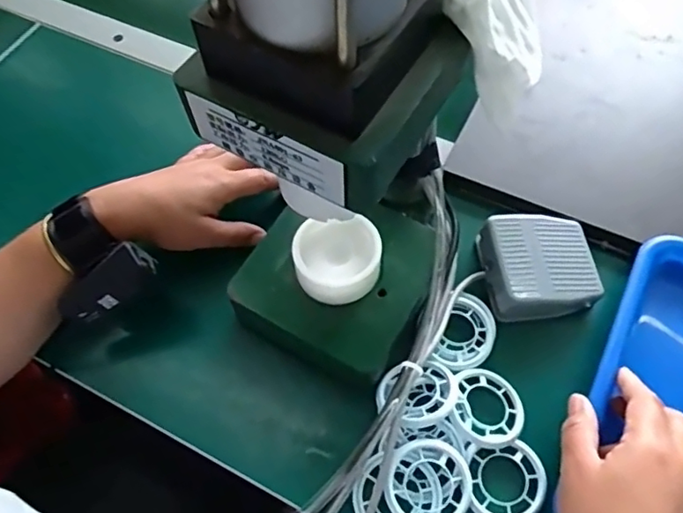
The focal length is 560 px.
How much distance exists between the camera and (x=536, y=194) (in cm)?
47.3

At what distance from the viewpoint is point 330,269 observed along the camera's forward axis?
0.39m

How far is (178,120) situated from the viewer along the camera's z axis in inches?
28.48

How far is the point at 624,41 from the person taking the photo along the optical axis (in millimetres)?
578

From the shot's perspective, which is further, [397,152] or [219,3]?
[397,152]

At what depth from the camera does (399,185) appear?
450mm

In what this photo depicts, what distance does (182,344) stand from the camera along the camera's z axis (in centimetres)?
44.7

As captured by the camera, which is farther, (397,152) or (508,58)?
(508,58)

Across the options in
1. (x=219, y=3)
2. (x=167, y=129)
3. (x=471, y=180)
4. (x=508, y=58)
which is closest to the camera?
(x=219, y=3)

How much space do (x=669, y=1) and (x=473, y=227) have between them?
1.251ft

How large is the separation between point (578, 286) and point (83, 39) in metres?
0.57

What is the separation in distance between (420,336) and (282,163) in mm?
194

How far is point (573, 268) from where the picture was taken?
430 mm

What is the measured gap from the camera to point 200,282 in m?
0.45

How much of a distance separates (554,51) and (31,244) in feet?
1.63

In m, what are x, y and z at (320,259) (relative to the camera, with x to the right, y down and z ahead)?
(-0.015, 0.002, 0.399)

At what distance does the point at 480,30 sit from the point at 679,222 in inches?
12.75

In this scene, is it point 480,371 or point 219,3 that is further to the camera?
point 480,371

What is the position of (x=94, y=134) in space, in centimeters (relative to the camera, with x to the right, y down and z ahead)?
(-33.2, -16.4, 75.6)

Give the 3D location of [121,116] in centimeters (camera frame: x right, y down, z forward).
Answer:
(-28.4, -18.0, 72.5)

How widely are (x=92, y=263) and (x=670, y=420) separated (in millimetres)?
395

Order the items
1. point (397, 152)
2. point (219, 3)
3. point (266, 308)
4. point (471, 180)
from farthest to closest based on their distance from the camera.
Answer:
point (471, 180)
point (266, 308)
point (397, 152)
point (219, 3)

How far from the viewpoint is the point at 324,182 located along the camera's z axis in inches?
8.97
